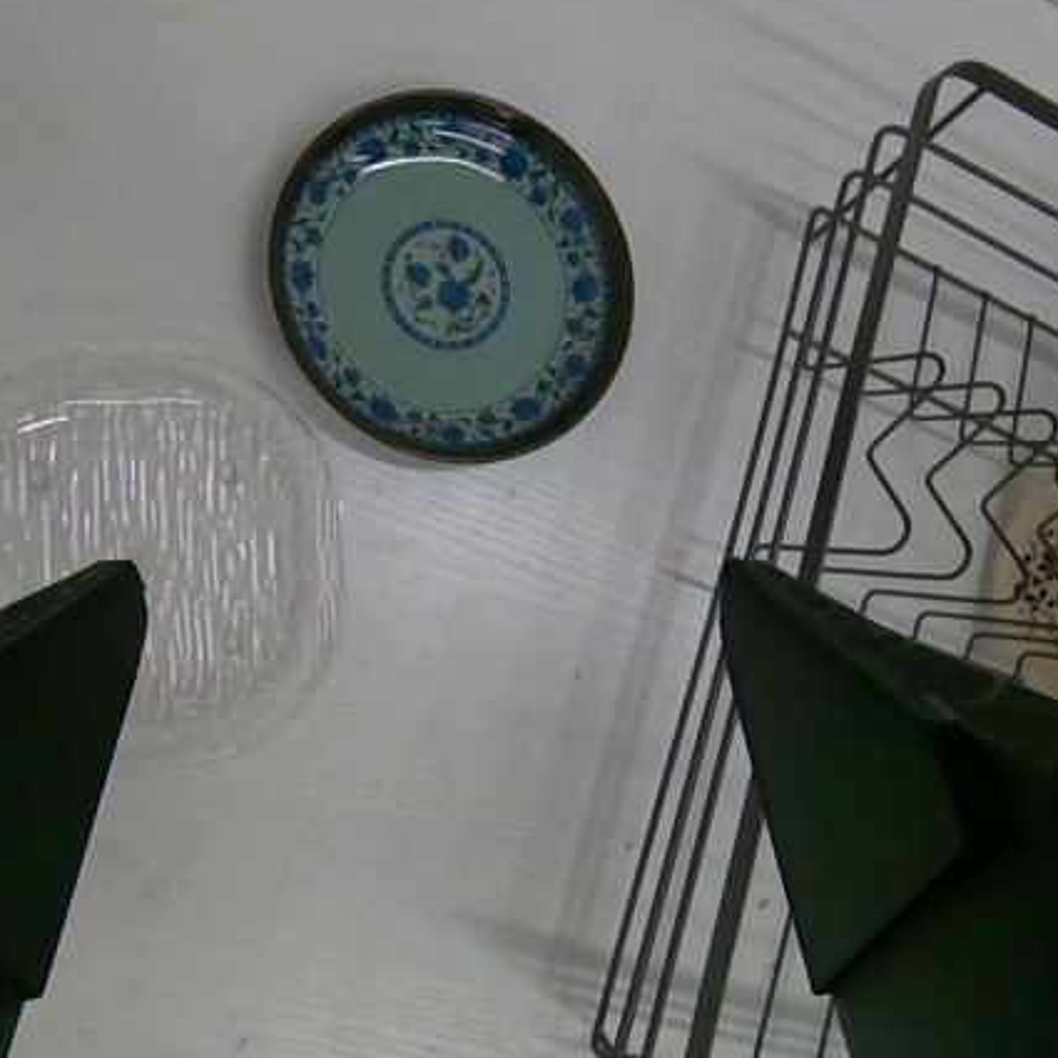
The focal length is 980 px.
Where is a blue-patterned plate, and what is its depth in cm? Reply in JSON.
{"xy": [446, 250], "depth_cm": 39.5}
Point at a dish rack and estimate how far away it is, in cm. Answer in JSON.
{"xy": [994, 312], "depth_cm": 48.5}
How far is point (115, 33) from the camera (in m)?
0.365
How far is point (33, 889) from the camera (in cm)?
11.1
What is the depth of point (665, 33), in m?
0.441
